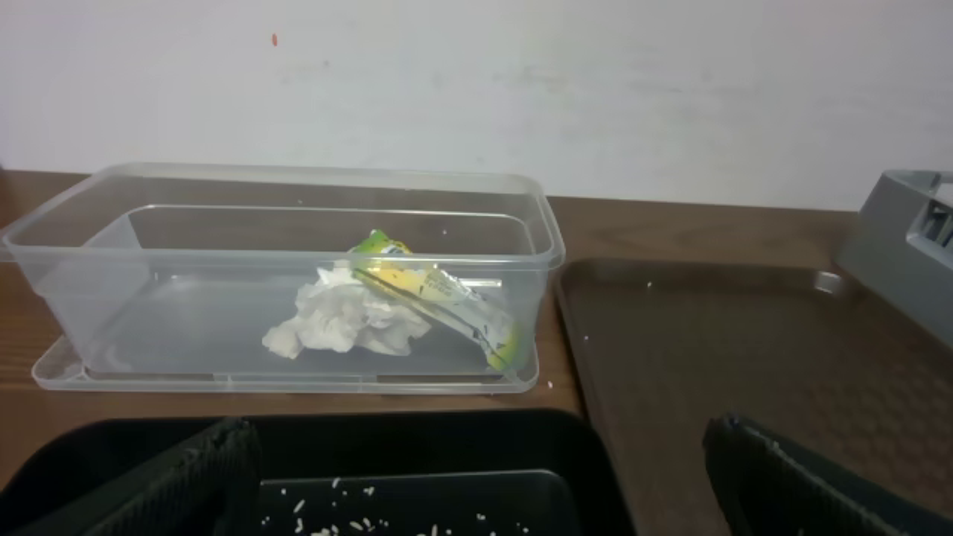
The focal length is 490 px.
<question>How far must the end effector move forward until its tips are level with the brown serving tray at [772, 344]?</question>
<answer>9.8in</answer>
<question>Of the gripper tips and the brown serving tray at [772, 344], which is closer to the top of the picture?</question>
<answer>The brown serving tray at [772, 344]</answer>
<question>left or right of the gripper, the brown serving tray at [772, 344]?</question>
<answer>Right</answer>
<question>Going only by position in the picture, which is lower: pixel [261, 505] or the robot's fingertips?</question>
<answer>Pixel [261, 505]</answer>
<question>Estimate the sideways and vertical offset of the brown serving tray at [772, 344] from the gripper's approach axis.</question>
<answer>9.2in to the right; 6.0in down</answer>
